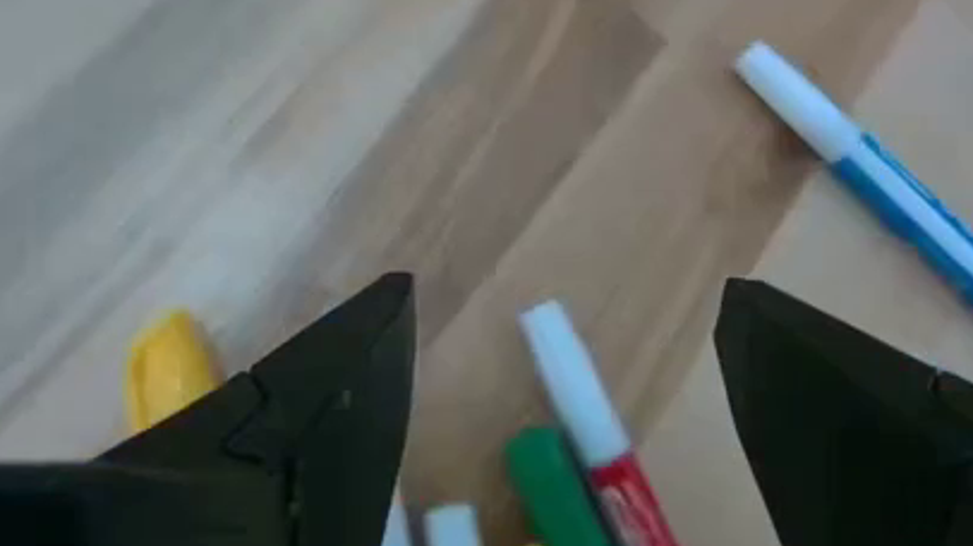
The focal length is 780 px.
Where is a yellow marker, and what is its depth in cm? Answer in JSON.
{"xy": [173, 372], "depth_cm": 13.2}
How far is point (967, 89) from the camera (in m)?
0.188
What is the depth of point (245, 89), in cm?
15.5
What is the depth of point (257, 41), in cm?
15.8
